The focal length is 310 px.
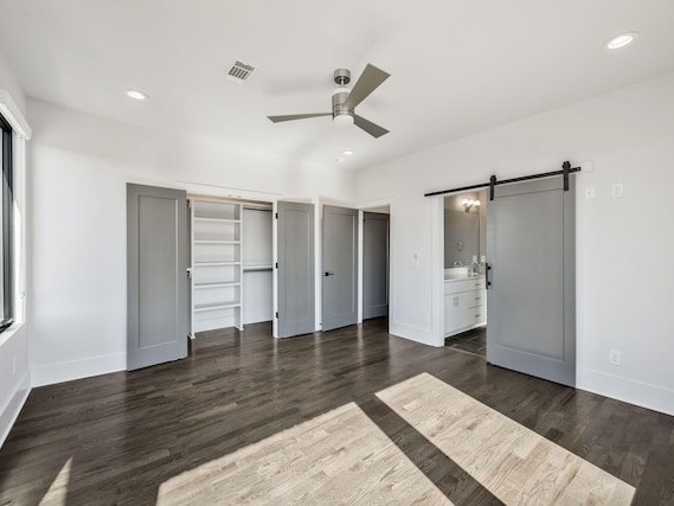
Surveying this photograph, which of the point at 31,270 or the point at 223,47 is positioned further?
the point at 31,270

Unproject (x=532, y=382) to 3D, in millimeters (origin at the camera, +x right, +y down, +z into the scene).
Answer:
(1997, 1316, 3044)

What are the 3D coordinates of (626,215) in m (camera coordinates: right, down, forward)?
(2.55, -0.33, 2.60)

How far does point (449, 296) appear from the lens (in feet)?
14.5

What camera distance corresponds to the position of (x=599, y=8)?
5.83 feet

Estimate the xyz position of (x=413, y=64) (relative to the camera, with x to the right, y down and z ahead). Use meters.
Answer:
(0.60, -1.46, 2.35)

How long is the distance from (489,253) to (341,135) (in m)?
2.31

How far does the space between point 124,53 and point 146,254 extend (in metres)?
2.05

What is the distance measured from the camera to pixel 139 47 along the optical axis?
2255 millimetres

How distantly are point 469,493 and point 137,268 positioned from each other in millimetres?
3688

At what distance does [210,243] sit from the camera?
16.2 ft

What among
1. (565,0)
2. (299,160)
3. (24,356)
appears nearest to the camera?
(565,0)

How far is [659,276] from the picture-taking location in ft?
8.02

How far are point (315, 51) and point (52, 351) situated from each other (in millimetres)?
3772

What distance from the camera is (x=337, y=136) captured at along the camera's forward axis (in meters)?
3.89

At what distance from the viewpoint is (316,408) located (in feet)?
8.54

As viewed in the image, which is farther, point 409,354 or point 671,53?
point 409,354

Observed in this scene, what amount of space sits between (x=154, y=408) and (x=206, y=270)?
2.74 meters

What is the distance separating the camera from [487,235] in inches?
140

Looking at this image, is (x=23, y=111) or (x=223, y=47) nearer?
(x=223, y=47)

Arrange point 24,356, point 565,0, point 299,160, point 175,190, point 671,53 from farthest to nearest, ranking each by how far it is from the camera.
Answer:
point 299,160
point 175,190
point 24,356
point 671,53
point 565,0

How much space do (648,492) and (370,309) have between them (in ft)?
14.7

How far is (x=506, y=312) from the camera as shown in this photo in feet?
11.2
